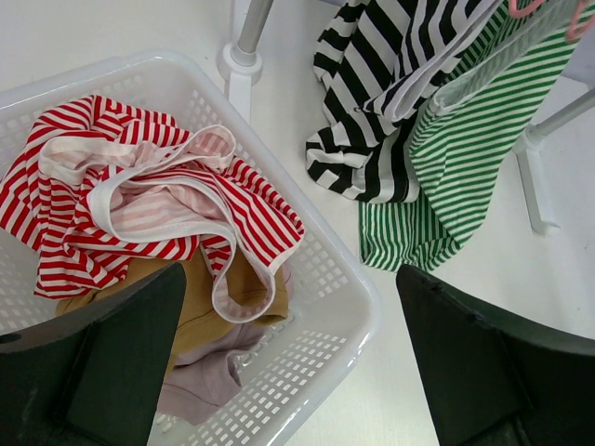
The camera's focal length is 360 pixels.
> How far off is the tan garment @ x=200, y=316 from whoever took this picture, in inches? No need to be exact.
11
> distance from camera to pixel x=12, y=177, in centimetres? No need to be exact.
29
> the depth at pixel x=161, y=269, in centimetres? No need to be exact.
13
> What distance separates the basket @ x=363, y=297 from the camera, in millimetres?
338
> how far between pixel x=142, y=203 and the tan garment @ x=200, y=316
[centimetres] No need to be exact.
10
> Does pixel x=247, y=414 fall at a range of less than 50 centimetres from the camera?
Yes
